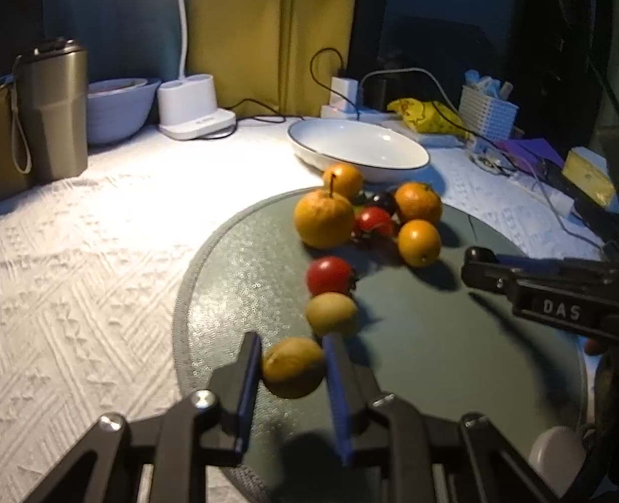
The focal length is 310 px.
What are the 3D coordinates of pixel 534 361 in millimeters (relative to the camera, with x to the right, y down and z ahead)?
(157, 73, 160)

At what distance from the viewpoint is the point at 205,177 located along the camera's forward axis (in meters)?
0.294

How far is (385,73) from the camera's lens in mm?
471

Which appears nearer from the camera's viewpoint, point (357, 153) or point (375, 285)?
point (375, 285)

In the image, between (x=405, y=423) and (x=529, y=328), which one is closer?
(x=405, y=423)

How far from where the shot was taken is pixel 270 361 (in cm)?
10.1

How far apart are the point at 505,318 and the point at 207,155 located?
13.65 inches

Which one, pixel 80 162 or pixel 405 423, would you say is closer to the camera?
pixel 405 423

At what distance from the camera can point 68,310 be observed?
5.73 inches

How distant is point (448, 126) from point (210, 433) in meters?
0.559

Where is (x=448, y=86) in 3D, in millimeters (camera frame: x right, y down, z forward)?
(351, -412, 631)

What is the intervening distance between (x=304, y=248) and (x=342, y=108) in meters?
0.367

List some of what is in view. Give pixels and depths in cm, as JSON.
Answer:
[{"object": "round grey-green mat", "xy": [243, 264], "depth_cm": 20.0}, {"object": "small yellow-brown fruit", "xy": [293, 366], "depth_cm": 9.9}, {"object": "cherry tomato", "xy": [329, 275], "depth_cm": 16.9}]

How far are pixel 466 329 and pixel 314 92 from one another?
0.464 meters

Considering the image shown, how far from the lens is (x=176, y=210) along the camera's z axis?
24.1cm

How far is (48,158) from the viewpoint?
0.232 m

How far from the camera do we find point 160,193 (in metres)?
0.260

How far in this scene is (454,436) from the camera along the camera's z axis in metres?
0.061
